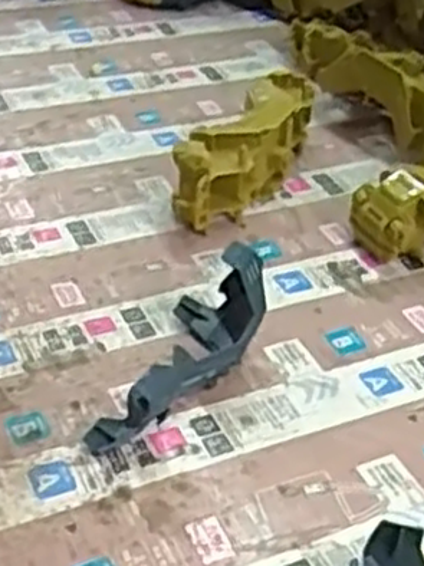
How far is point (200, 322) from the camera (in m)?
0.462
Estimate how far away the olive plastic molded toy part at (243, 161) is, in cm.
65.0
